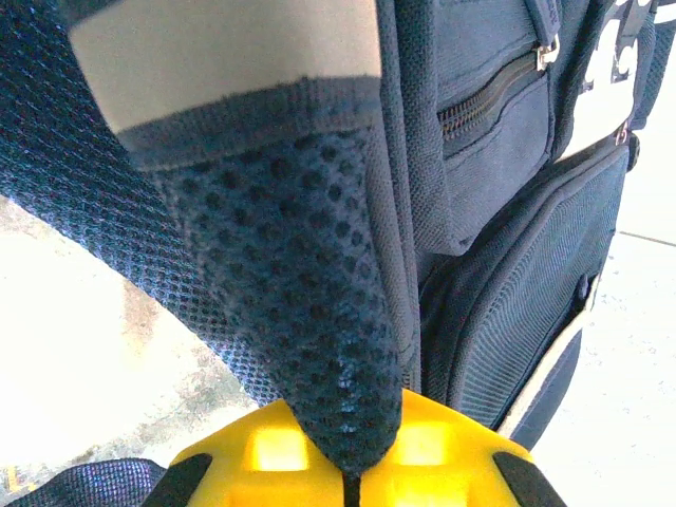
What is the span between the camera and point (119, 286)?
0.134 m

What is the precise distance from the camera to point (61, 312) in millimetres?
123

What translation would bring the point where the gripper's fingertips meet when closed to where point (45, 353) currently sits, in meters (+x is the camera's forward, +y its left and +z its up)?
(0.031, 0.091, 0.005)

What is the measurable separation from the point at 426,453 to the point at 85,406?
0.123 metres

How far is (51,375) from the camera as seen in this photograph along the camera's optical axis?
0.416 feet

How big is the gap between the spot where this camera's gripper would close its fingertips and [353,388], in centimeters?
3.6

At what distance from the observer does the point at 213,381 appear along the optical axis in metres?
0.175

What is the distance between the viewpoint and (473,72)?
0.127 m

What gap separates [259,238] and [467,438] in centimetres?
4.6

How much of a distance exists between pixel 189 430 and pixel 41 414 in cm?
5.9

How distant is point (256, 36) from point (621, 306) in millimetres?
887

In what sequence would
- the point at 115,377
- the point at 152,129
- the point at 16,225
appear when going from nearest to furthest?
the point at 152,129 → the point at 16,225 → the point at 115,377

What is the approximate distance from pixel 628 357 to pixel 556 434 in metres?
0.185

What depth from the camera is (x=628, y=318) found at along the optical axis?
0.739 meters

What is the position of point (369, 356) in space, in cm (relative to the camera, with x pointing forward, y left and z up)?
(6.0, -0.4, -1.5)

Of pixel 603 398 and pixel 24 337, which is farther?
pixel 603 398

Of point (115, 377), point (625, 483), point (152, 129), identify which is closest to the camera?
point (152, 129)

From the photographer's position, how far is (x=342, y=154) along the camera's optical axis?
53 millimetres

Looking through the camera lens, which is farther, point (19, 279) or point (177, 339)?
point (177, 339)

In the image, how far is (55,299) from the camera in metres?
0.121

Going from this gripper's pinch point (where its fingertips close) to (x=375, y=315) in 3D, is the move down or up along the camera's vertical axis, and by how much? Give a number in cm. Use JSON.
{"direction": "up", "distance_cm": 2.6}

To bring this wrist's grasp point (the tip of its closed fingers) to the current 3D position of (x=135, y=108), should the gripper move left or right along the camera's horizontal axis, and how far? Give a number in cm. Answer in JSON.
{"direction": "left", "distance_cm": 2.6}

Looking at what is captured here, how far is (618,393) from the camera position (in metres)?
0.695

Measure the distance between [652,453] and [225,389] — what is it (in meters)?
0.750

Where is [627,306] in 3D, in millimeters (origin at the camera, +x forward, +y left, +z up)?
(748, -520, -96)

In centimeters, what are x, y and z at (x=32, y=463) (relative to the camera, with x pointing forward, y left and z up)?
(13.1, 9.9, -6.7)

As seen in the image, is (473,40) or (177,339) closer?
(473,40)
